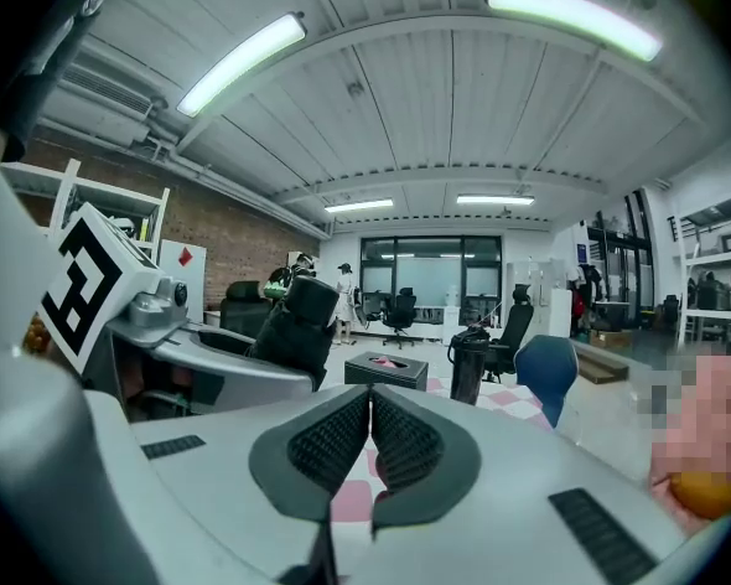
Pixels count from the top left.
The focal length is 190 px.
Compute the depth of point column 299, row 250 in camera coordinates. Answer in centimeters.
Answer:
434.1
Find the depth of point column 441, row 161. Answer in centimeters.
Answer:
220.6
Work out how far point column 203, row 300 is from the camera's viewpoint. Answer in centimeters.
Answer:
231.0
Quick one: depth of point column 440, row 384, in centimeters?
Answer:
53.0
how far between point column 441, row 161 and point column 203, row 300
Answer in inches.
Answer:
156.6
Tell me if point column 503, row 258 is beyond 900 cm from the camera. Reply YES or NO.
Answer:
NO.
